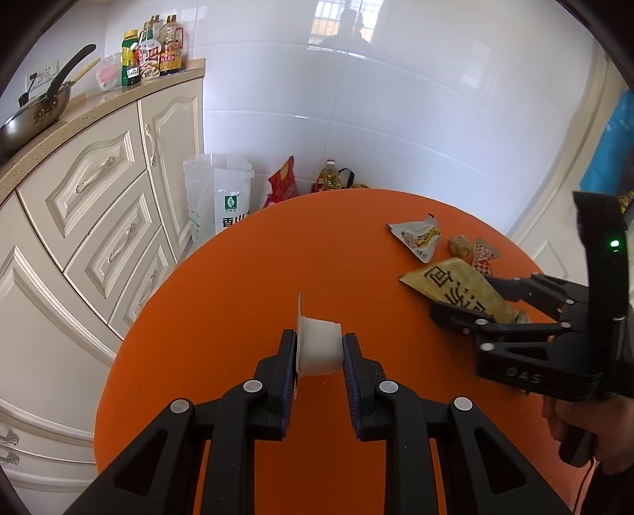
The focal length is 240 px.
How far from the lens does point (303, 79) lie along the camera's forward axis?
0.478 m

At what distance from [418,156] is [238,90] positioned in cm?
52.6

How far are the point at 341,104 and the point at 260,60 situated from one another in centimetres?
23.7

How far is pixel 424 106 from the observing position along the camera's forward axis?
1.604 feet

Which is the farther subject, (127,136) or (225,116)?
(225,116)

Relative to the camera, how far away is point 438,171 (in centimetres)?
63.0

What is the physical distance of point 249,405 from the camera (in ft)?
0.205

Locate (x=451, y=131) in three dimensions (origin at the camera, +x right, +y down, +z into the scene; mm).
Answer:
(382, -369, 526)

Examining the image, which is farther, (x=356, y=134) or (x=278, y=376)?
(x=356, y=134)

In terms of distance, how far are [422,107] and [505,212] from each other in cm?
51.0

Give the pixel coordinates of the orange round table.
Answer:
[222,301]

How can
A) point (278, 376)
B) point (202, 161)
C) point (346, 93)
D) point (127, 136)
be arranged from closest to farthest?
1. point (278, 376)
2. point (127, 136)
3. point (346, 93)
4. point (202, 161)

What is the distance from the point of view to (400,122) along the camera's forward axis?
53.8 centimetres

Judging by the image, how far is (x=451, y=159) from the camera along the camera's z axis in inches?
23.31

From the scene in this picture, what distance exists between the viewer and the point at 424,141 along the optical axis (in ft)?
1.860

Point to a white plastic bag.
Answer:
(218, 198)

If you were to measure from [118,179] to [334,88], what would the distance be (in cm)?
55.4

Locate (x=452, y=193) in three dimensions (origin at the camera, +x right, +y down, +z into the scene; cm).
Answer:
(44.8, -23.4, 67.7)

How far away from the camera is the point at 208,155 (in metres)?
0.660

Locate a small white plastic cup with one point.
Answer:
(318,347)
